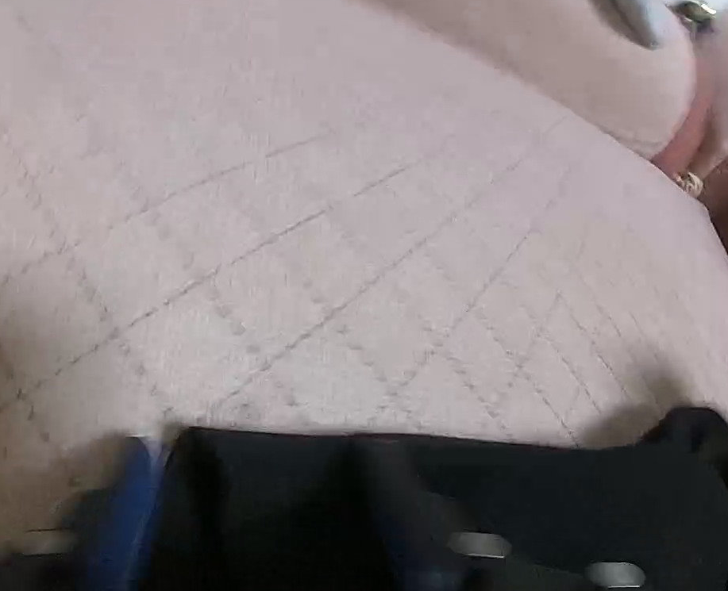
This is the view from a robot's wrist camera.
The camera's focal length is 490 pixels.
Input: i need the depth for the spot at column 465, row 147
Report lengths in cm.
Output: about 29.1 centimeters
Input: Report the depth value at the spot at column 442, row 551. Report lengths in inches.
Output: about 2.8 inches
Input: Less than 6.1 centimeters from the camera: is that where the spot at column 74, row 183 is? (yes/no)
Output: no
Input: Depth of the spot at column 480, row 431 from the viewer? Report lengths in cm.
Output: about 17.1 centimeters
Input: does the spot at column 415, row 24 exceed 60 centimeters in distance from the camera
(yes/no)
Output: no
